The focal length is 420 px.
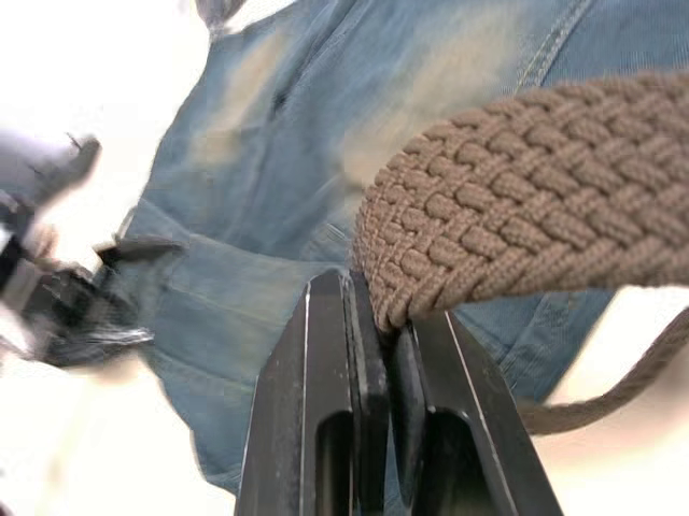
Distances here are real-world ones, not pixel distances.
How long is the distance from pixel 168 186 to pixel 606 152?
46.2 centimetres

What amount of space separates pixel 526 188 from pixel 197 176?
407 mm

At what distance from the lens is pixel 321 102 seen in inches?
12.82

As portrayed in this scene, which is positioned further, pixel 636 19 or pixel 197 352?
pixel 197 352

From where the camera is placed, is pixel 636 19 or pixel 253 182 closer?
pixel 636 19

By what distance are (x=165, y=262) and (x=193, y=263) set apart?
0.032 meters

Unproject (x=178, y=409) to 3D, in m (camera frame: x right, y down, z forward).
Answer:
(-0.117, 0.113, 0.301)

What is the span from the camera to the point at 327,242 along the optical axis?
270 mm

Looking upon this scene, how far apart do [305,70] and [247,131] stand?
7.8 cm

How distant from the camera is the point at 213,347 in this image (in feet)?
0.970

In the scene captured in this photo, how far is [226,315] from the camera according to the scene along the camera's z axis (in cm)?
29.7

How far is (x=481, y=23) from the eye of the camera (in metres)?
0.266

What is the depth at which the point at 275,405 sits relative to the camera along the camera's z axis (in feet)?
0.199

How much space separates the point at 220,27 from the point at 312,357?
0.628 meters

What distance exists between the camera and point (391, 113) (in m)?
0.283

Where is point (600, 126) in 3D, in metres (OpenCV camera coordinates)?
(0.037, -0.018, 0.060)

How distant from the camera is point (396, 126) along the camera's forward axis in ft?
0.905

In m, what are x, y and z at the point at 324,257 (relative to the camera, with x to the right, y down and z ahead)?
(-0.011, 0.003, 0.267)

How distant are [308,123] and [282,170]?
0.041 metres

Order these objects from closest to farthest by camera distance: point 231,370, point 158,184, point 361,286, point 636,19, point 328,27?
point 361,286, point 636,19, point 231,370, point 328,27, point 158,184

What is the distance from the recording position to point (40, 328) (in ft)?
0.958

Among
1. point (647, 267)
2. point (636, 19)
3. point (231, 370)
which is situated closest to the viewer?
point (647, 267)

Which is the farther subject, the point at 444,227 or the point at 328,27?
the point at 328,27
